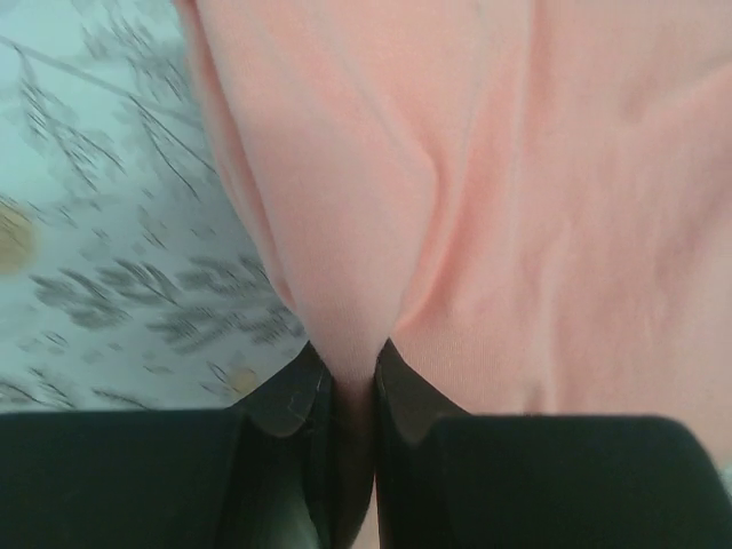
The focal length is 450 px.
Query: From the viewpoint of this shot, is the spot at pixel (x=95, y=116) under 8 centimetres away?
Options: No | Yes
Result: No
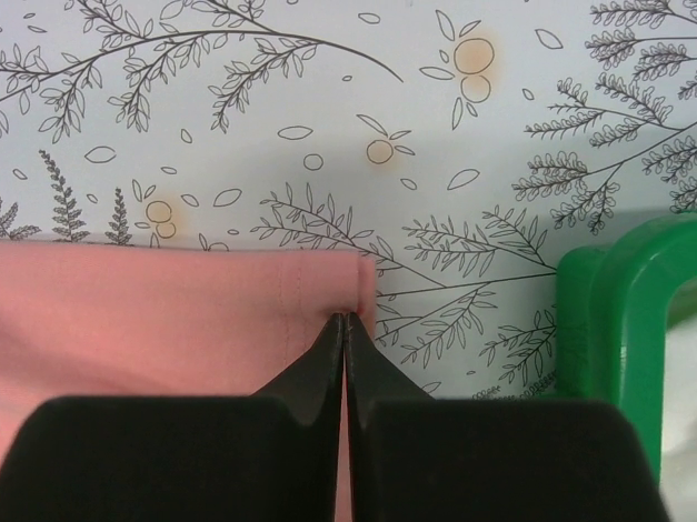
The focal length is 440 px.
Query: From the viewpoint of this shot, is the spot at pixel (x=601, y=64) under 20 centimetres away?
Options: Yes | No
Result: Yes
